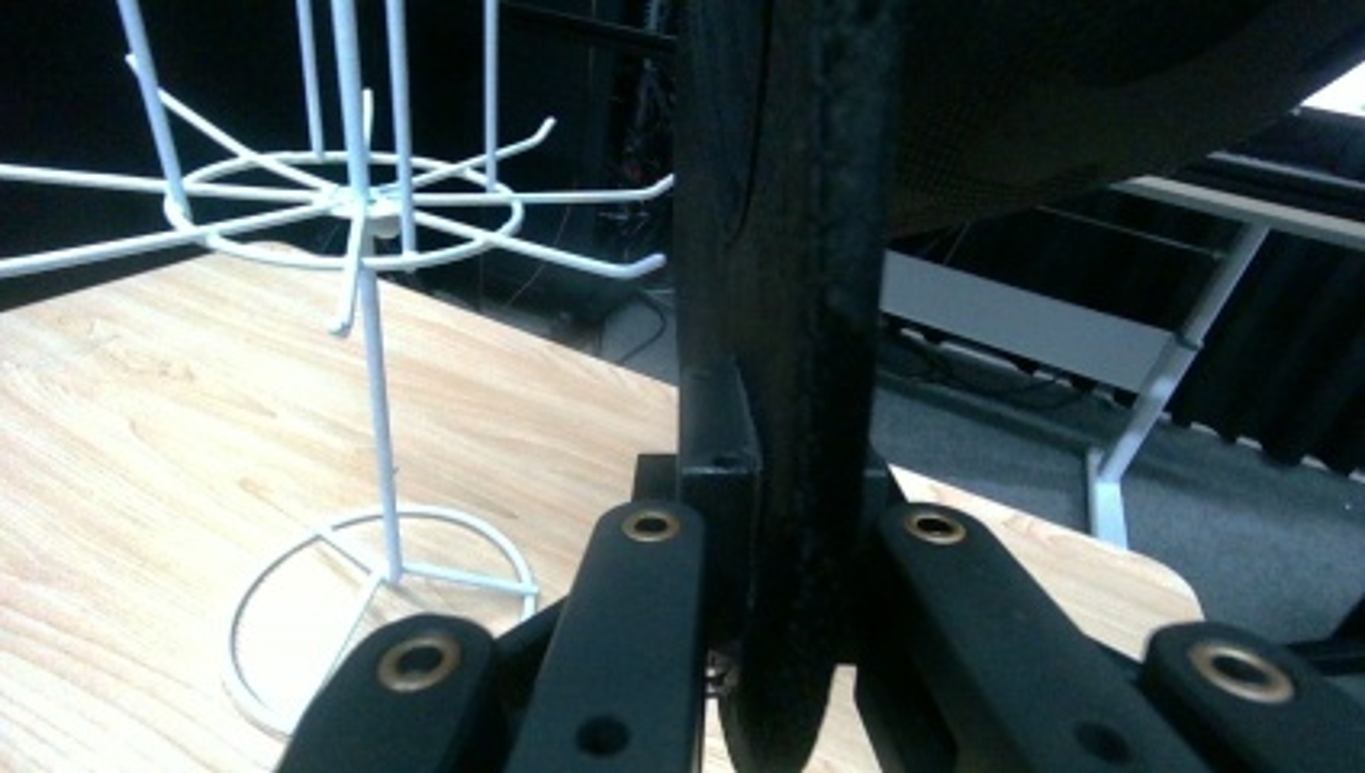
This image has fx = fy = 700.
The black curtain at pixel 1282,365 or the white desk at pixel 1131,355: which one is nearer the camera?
The white desk.
